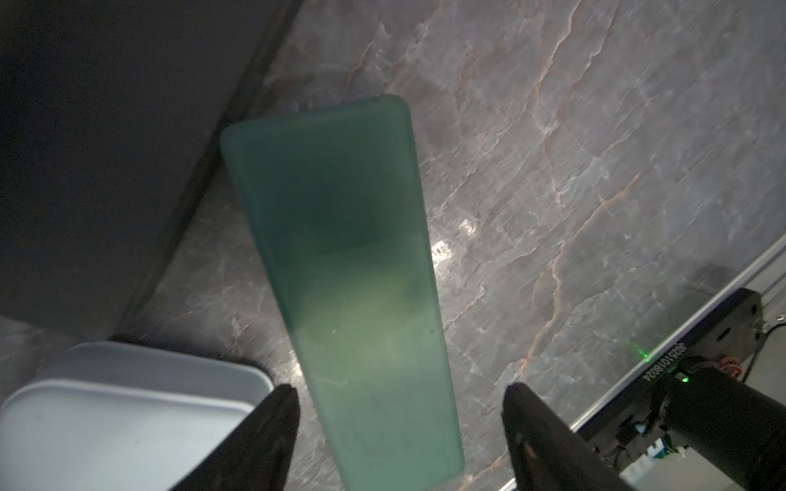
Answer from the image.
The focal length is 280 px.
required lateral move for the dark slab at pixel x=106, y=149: Left.
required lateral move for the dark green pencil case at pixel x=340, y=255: Left.
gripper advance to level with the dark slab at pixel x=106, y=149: 3 centimetres.
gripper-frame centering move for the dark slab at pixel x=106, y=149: 10 centimetres to the left, 7 centimetres up.
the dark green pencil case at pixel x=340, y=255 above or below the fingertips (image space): Above.
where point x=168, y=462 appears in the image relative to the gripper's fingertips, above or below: Below.
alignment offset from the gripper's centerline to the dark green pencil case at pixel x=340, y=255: 2 centimetres to the left, 3 centimetres up.
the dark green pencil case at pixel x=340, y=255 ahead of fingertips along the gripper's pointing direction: 4 centimetres.
